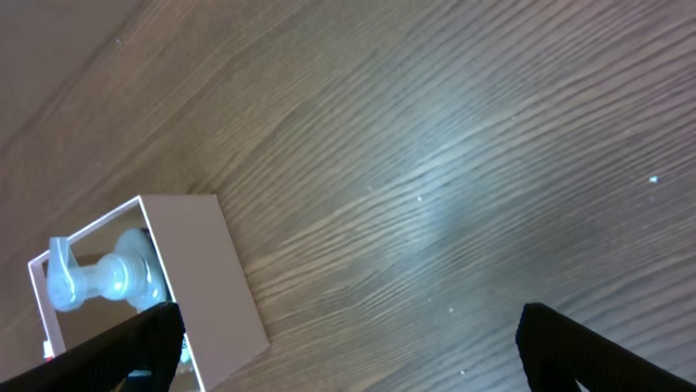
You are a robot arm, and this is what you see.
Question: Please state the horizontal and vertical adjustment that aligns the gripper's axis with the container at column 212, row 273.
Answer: Left 0.137 metres; down 0.153 metres

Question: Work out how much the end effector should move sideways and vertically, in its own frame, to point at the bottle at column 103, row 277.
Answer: Left 0.205 metres; down 0.115 metres

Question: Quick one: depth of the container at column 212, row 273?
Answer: Approx. 0.361 metres

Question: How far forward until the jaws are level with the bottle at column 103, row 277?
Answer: Approx. 0.167 metres

